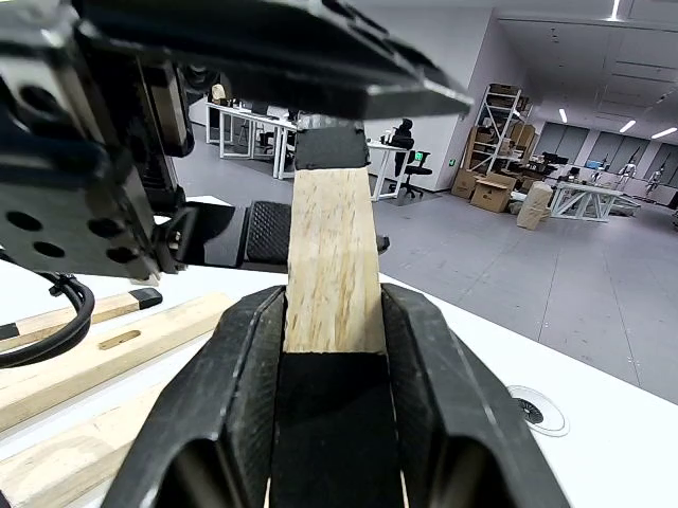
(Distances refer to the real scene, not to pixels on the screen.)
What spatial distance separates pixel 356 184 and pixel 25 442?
0.861ft

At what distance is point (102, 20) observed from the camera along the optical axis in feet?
0.223

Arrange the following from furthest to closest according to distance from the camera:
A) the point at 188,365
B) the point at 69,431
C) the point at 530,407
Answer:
the point at 530,407
the point at 69,431
the point at 188,365

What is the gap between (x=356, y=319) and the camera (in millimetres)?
89

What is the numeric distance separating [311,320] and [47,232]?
0.225ft

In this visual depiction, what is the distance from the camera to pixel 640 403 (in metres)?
0.344

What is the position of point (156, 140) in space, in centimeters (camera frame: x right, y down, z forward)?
(-6.4, -4.8, 11.5)

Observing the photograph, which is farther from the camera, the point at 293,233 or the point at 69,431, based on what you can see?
the point at 69,431

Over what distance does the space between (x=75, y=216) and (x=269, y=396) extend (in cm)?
6.2

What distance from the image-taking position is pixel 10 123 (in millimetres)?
68

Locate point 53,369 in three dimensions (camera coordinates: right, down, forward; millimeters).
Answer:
(-198, 67, 224)

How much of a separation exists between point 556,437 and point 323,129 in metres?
0.324

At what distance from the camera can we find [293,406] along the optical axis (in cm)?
7.8

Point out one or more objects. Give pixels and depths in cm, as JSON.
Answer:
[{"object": "wooden leg", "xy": [334, 253], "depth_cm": 9.9}]

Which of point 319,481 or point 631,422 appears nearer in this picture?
point 319,481

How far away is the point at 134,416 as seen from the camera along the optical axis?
207mm

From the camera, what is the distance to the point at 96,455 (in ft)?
0.592

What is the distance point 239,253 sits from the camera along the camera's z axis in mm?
125
